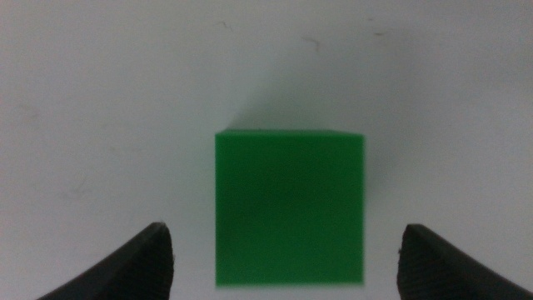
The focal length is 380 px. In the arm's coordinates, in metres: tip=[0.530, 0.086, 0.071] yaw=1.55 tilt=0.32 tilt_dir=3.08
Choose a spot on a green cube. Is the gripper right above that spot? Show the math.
Green cube: at (290, 207)
Going straight down, the gripper lands at: (284, 235)
Offset right in the picture ≈ 0.002 m
Offset up in the picture ≈ 0.010 m
Picture right, in the arm's axes = (cos(yaw), sin(yaw)) = (cos(1.55), sin(1.55)) = (0.021, 1.000)
Picture up, in the arm's axes = (-sin(yaw), cos(yaw)) = (-1.000, 0.021)
Move = offset right × picture right + offset up × picture up = 0.002 × (0.021, 1.000) + 0.010 × (-1.000, 0.021) = (-0.010, 0.002) m
New position = tip + move = (0.530, 0.086) + (-0.010, 0.002) = (0.520, 0.088) m
Length of the move = √((-0.010)² + 0.002²) = 0.010 m
Lined up (within 0.02 m)? 0.010 < 0.02, so yes
